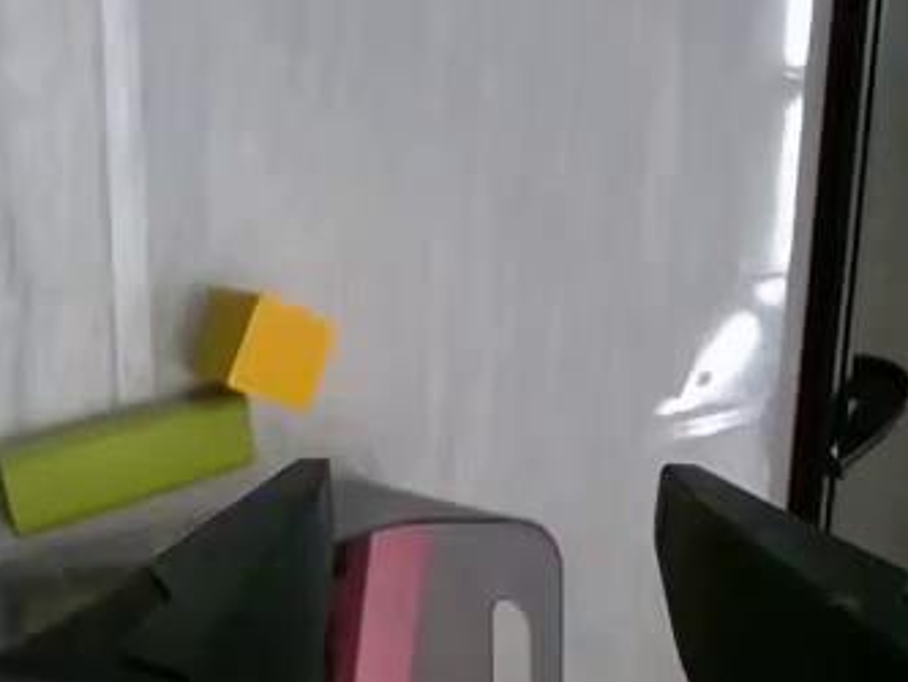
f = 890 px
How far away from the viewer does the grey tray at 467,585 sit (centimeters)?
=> 36.8 cm
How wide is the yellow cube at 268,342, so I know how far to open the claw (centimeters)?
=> 3.2 cm
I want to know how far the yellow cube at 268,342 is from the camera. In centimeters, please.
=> 27.3 cm
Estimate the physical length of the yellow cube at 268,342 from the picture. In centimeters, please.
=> 4.5 cm
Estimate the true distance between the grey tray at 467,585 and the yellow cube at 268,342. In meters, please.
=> 0.153 m
